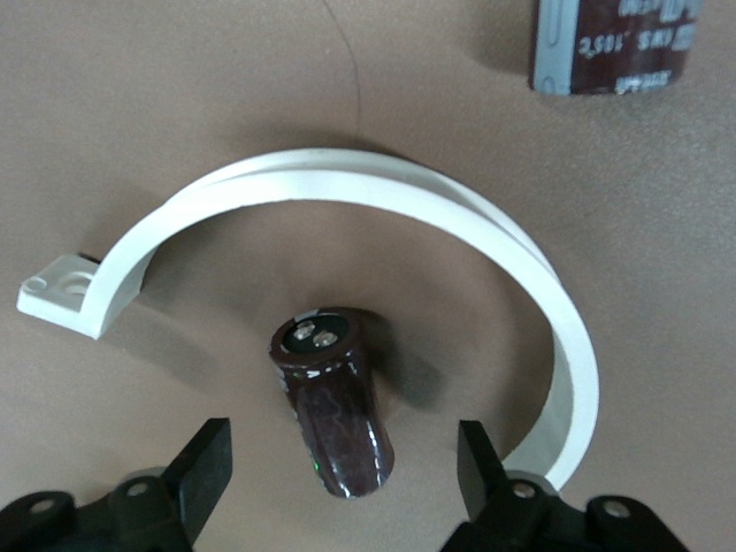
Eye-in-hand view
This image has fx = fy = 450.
Q: Can the camera see the white curved clamp right now? Format: JSON
A: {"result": true}
Q: Distance between the spot at pixel column 666, row 37 and the spot at pixel column 1, row 328 please
[centimetres] Format: JSON
A: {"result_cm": 22.4}
